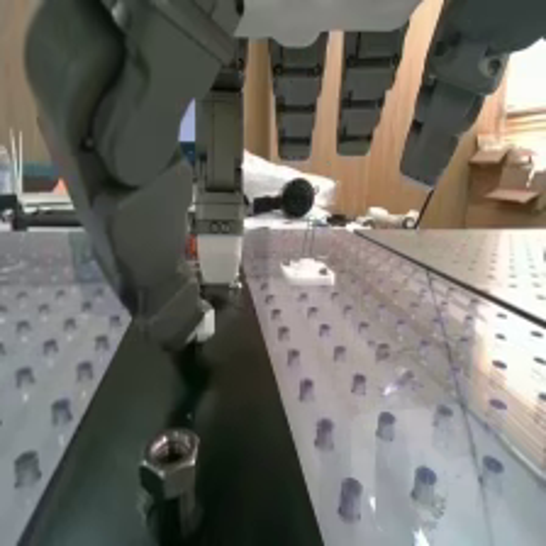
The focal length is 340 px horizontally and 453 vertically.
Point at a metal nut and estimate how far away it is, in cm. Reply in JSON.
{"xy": [166, 466], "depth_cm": 7.6}
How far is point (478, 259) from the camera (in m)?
0.37
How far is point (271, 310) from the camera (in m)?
0.22
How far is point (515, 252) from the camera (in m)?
0.42
